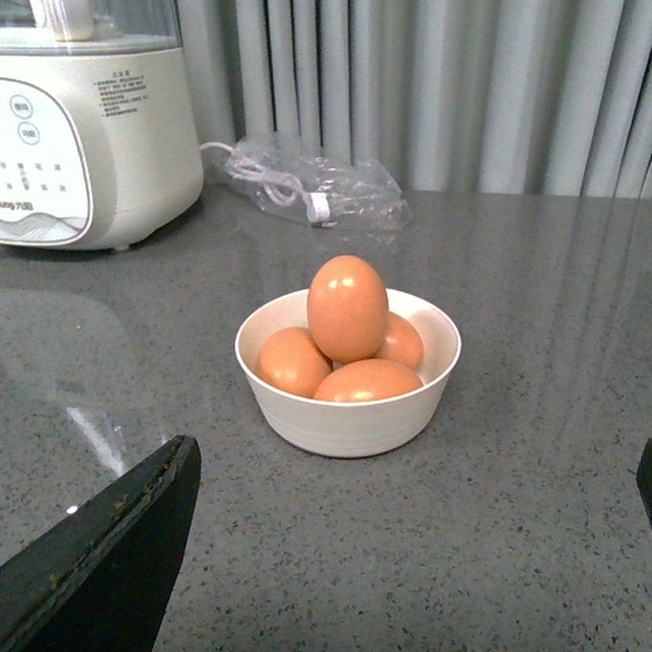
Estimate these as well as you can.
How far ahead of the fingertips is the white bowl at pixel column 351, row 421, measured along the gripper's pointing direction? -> It's 11.6 cm.
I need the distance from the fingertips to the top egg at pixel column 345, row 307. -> 17.0 cm from the fingertips.
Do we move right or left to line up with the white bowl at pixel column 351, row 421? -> For the white bowl at pixel column 351, row 421, it's left.
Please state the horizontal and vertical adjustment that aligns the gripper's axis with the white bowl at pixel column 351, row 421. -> The gripper should go 1.5 cm to the left and 8.7 cm down.
